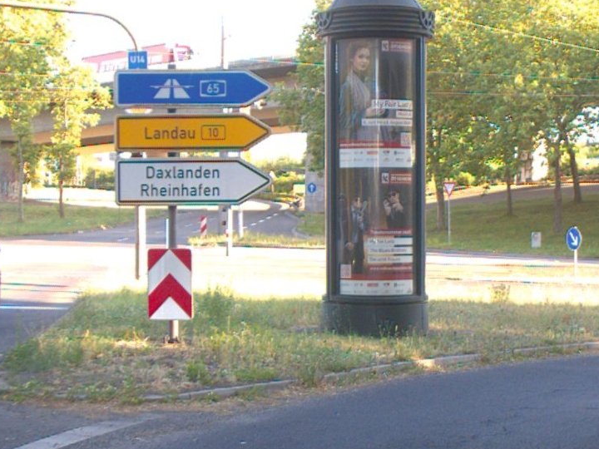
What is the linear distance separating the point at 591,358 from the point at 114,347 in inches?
294

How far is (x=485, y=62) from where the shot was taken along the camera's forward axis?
211 ft

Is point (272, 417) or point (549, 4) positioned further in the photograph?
point (549, 4)

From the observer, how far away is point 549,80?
6104 cm

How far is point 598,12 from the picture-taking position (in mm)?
66191

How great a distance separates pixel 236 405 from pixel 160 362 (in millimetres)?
1712

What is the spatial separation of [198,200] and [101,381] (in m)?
3.49

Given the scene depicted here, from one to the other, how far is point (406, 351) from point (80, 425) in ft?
22.3

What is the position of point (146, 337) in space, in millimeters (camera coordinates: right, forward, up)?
(-1715, 15131, -1207)

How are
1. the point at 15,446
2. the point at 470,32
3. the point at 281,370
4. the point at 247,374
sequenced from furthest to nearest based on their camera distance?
the point at 470,32, the point at 281,370, the point at 247,374, the point at 15,446

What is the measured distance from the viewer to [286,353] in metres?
14.3

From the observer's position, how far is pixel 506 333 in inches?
755

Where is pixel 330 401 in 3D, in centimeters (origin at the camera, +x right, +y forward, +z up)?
(30, 1298, -163)

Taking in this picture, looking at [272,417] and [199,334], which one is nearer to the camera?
[272,417]

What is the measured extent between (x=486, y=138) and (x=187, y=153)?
163ft

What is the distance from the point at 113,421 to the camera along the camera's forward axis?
35.4 feet

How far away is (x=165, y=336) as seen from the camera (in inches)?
597

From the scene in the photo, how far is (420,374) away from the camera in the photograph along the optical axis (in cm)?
1529

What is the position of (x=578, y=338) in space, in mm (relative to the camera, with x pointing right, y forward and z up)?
(4028, 19342, -1575)

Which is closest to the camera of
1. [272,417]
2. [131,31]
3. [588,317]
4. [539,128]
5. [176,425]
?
[176,425]

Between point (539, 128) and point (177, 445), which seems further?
point (539, 128)

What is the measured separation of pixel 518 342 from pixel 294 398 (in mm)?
6178

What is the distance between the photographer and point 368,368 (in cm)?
1491
